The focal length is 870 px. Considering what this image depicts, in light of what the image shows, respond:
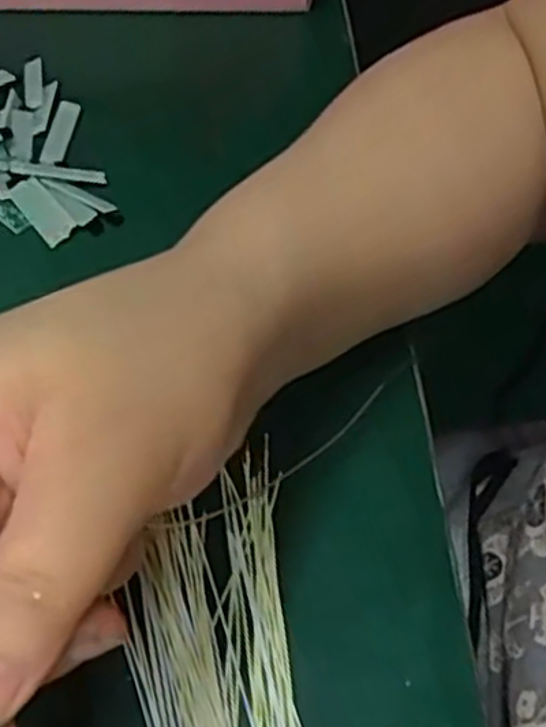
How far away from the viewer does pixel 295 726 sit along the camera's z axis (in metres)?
0.218

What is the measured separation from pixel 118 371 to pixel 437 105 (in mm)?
162

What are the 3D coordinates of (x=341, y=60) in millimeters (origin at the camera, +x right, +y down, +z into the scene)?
(33, -146, 426)

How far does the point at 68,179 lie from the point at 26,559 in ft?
0.716

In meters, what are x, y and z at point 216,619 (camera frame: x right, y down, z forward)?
(-0.015, 0.070, 0.234)

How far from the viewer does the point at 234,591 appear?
240 millimetres

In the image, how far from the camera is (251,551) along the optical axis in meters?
0.248

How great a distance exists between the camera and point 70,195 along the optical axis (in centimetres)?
33.2

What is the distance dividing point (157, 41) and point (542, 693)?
1.104 feet

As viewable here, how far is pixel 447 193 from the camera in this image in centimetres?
27.2

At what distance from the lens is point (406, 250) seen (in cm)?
26.1

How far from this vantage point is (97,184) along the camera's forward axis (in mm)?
344

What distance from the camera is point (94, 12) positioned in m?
0.424

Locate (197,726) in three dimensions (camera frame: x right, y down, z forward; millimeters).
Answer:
(-19, 90, 213)

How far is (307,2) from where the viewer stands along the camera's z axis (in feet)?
1.457
